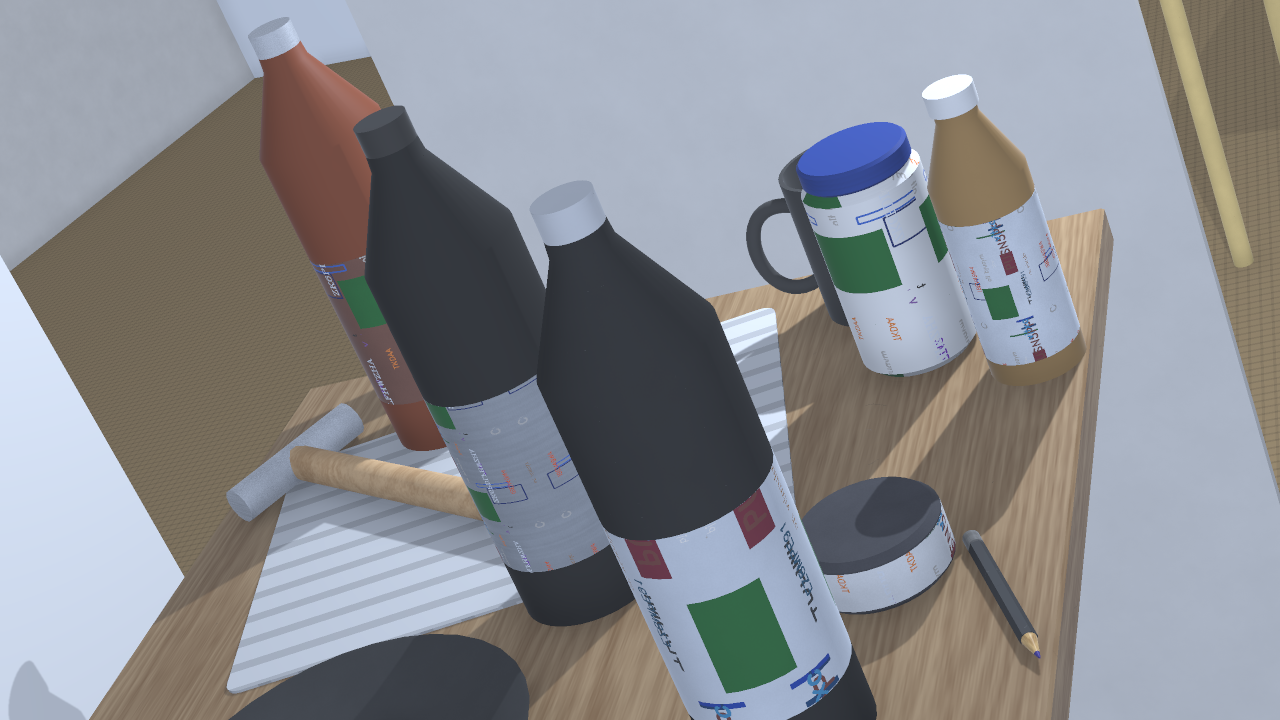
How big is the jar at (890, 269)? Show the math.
Real span ≈ 15.9 cm
Edge pixels: (844, 129), (925, 372)
Apparent span = √((925 − 844)² + (372 − 129)²) = 256 px
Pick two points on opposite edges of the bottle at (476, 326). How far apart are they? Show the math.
Real span ≈ 31.7 cm
Edge pixels: (376, 112), (610, 613)
Apparent span = √((610 − 376)² + (613 − 112)²) = 553 px
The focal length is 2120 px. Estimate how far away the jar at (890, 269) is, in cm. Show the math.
Distance from the camera = focal length × real span ÷ apparent span = 2120 × 15.9 ÷ 256 = 131.7 cm
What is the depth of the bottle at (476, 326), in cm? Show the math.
Distance from the camera = focal length × real span ÷ apparent span = 2120 × 31.7 ÷ 553 = 121.5 cm
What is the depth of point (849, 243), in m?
1.28
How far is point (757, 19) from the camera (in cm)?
179.4
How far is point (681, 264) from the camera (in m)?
1.94
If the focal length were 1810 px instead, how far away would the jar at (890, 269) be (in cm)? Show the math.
Distance from the camera = focal length × real span ÷ apparent span = 1810 × 15.9 ÷ 256 = 112.4 cm
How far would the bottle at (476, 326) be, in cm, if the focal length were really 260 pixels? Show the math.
Distance from the camera = focal length × real span ÷ apparent span = 260 × 31.7 ÷ 553 = 14.9 cm
